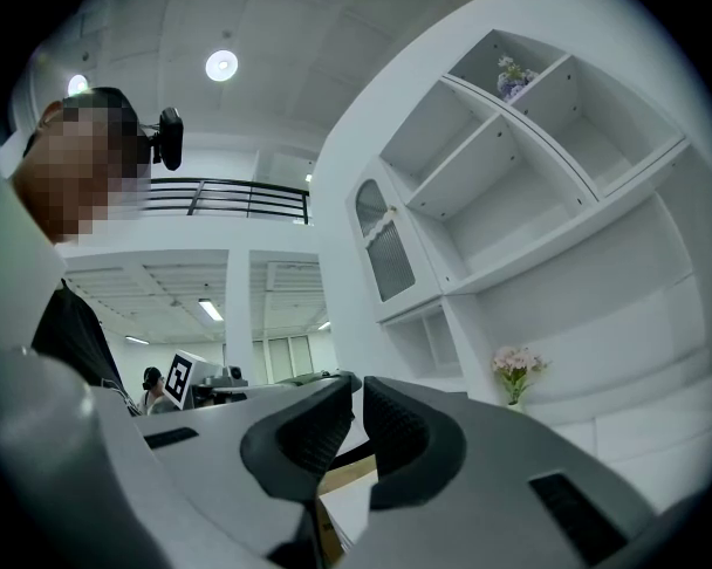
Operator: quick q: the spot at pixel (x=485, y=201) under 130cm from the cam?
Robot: Yes
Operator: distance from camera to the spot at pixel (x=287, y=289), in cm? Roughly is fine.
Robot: About 321cm
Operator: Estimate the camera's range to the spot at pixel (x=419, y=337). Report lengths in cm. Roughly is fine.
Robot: About 72cm
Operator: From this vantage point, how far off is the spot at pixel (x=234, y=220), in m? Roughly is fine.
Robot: About 1.74m
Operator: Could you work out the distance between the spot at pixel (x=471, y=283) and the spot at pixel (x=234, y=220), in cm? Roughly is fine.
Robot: About 227cm
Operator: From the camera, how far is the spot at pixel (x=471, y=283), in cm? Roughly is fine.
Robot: About 40cm
